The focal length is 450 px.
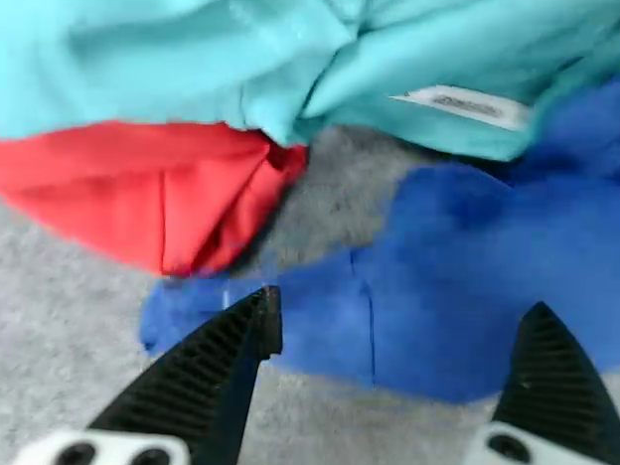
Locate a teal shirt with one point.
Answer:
[238,53]

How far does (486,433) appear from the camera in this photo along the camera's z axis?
7.5 cm

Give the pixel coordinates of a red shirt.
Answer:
(161, 192)

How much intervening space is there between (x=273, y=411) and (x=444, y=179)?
0.14m

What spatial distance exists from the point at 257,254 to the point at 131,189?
0.192 ft

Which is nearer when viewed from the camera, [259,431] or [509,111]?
[509,111]

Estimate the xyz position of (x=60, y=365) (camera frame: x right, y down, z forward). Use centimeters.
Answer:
(-11.6, 6.1, 20.8)

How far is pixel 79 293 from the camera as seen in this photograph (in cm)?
19.6

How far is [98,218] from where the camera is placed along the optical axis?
18.4cm

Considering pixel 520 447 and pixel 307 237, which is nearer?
pixel 520 447

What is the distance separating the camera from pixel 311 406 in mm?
226

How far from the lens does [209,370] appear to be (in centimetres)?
9.5

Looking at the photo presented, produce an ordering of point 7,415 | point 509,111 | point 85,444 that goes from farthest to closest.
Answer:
point 7,415
point 509,111
point 85,444

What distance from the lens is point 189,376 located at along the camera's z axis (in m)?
0.09

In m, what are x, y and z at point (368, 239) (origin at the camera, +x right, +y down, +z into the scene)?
(0.025, 0.003, 0.197)

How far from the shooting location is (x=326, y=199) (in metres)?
0.19

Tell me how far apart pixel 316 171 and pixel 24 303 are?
14.0 centimetres

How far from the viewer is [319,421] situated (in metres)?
0.23

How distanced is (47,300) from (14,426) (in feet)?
0.25

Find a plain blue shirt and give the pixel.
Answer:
(467, 261)
